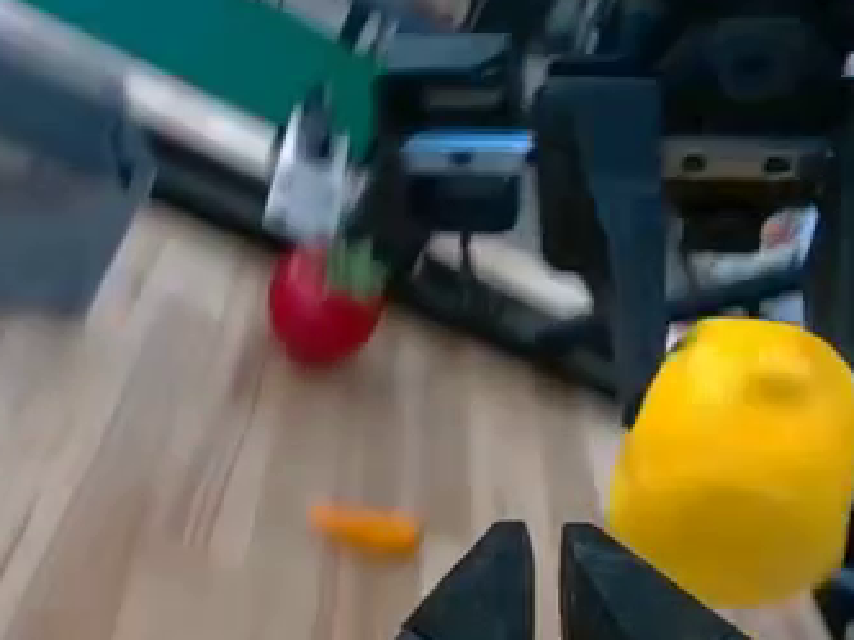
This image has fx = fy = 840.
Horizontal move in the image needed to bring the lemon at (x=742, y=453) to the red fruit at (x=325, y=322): left.
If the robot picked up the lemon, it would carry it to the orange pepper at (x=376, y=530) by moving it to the left in the frame.
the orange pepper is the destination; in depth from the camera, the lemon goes farther
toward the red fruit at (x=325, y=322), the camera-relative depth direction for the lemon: farther
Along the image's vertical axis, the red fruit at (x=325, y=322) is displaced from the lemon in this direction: up.
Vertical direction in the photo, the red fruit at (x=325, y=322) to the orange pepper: down.
